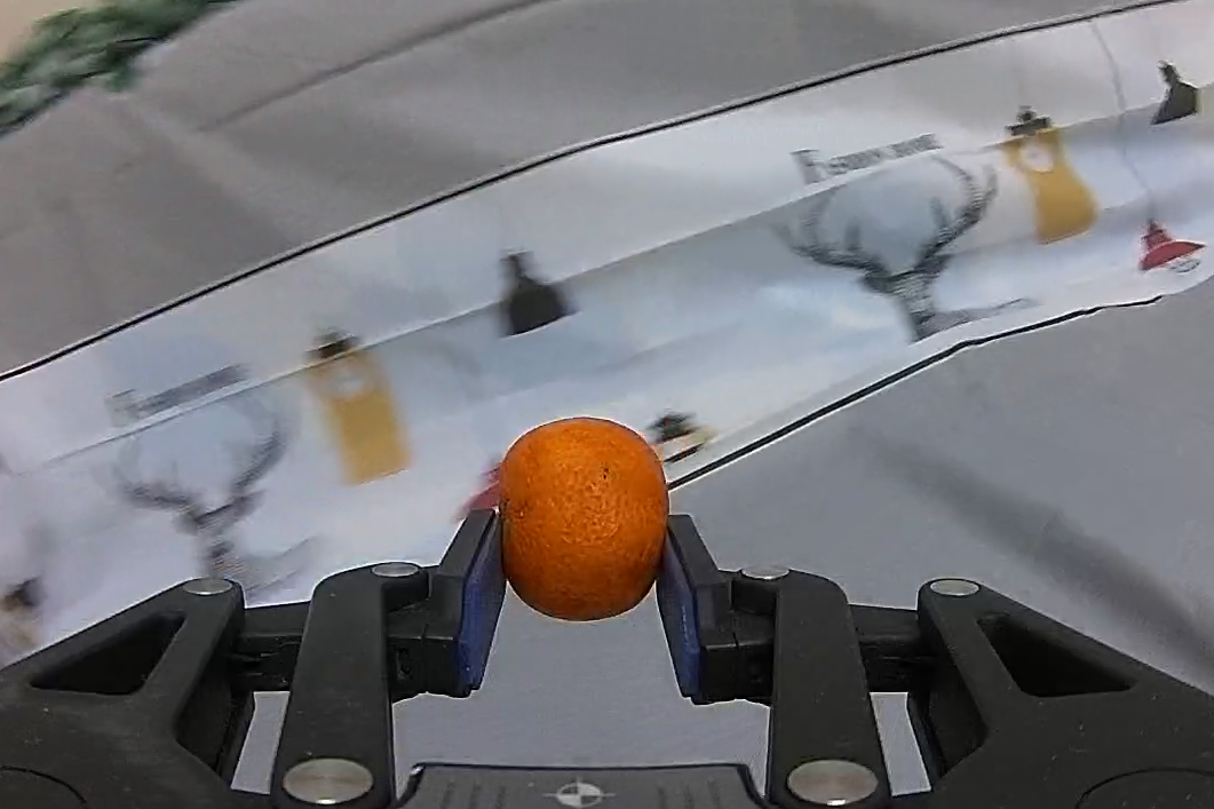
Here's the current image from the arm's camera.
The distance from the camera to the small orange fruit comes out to 13.0 cm.
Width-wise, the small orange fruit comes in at 2.6 cm.
